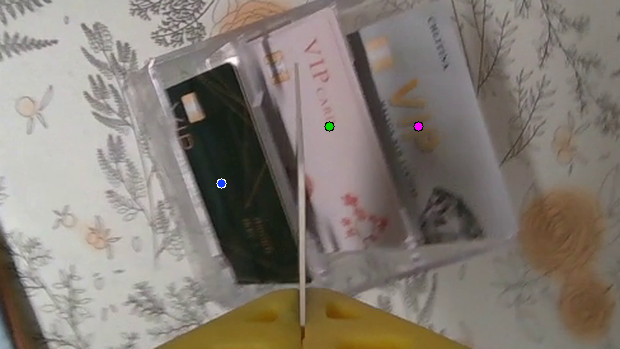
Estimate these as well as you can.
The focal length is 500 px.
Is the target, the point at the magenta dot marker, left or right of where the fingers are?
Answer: right
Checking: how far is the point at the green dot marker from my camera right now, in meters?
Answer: 0.179
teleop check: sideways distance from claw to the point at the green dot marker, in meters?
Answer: right: 0.012
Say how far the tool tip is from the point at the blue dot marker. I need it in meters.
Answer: 0.105
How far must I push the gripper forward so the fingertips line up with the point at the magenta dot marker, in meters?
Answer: 0.091
